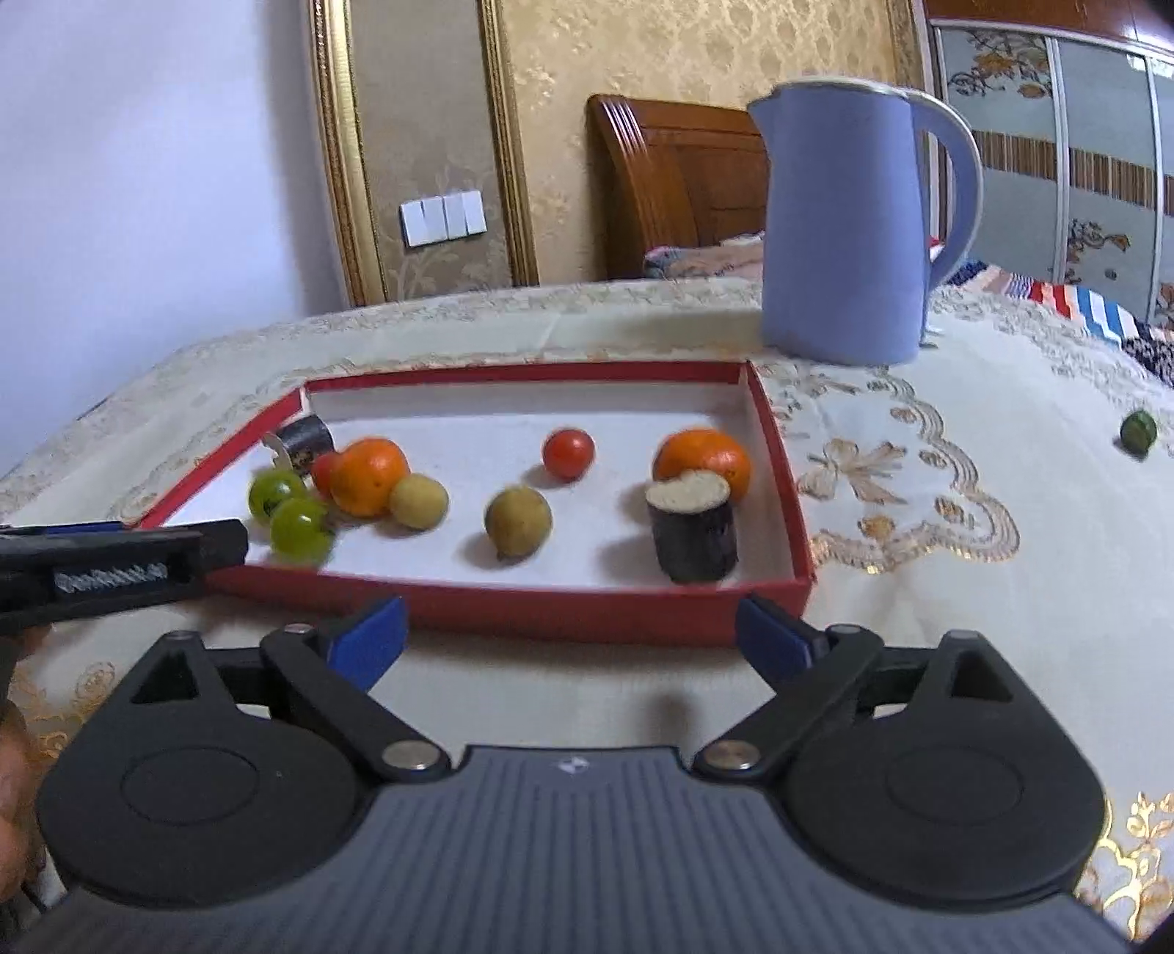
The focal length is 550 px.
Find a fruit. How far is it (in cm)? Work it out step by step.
Location: (518, 522)
Edge pixels: (504, 489), (533, 554)
Apparent span = sqrt((533 - 504)^2 + (554 - 489)^2) = 71 px
Physical span: about 3.0 cm
Depth = focal length * physical span / apparent span = 550 * 3.0 / 71 = 23.2 cm
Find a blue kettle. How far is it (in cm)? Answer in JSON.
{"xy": [844, 221], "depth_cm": 35.2}
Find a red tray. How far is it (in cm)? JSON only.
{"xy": [588, 613], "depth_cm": 17.6}
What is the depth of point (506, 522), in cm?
22.5
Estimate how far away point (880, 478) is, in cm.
25.5
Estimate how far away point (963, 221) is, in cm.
34.8
